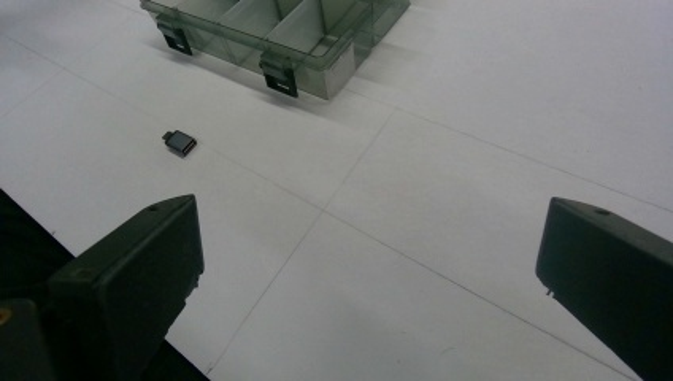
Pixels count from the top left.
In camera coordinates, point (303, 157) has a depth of 237 mm.
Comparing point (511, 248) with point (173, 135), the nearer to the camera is point (511, 248).
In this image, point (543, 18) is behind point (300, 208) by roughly 52 mm.
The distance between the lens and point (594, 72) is 238 mm.
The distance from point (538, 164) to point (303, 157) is 149 mm.
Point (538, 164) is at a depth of 210 mm.
